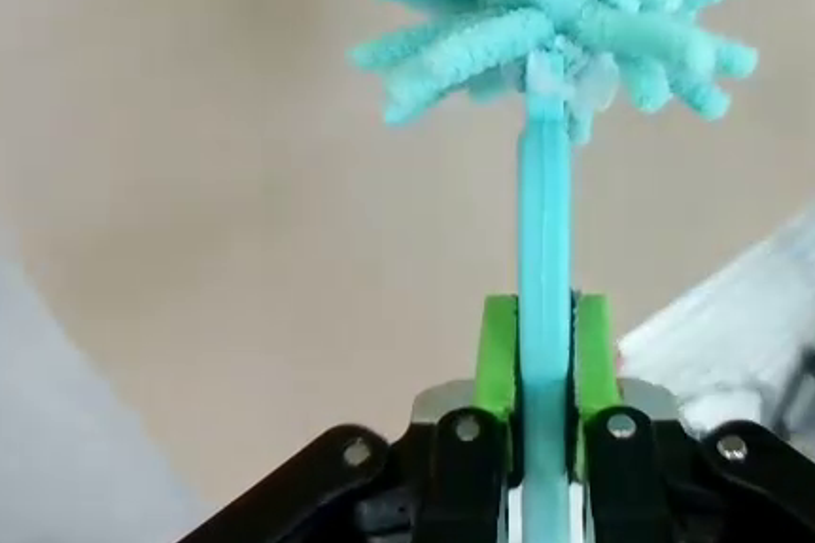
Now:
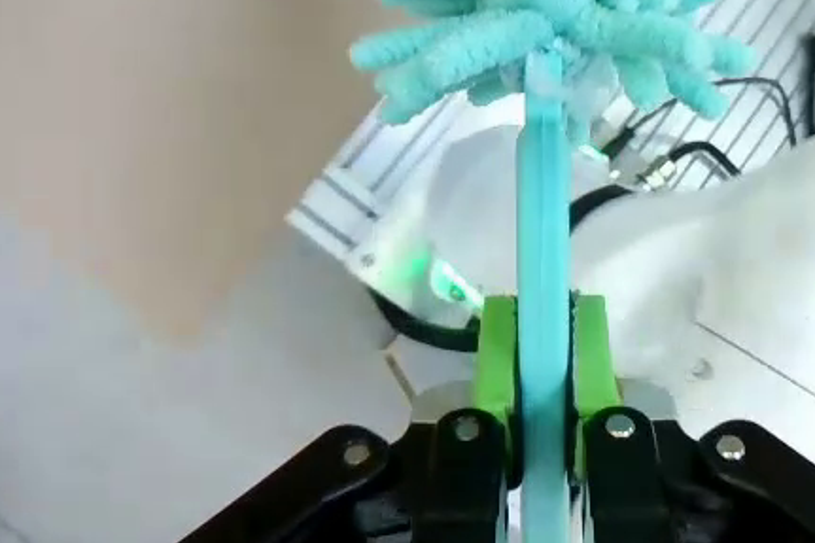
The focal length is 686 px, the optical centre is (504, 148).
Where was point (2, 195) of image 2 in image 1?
[137, 392]
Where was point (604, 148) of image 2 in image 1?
hidden
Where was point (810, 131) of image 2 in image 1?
[775, 421]
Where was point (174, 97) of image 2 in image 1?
[353, 363]
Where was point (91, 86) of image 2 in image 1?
[276, 330]
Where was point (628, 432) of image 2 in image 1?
on the gripper
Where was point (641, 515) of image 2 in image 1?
on the gripper
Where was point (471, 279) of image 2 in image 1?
hidden
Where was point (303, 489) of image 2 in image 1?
on the gripper
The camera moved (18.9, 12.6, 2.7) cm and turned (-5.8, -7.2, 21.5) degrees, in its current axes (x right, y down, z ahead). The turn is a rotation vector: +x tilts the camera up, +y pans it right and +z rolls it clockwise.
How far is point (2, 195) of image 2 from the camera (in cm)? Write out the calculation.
Same point in image 1: (137, 392)
Lens distortion: too large to triangulate
Estimated depth ≈ 32.1 cm
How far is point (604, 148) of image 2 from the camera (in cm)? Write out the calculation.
Same point in image 1: hidden, so can't triangulate
Estimated depth ≈ 60.1 cm
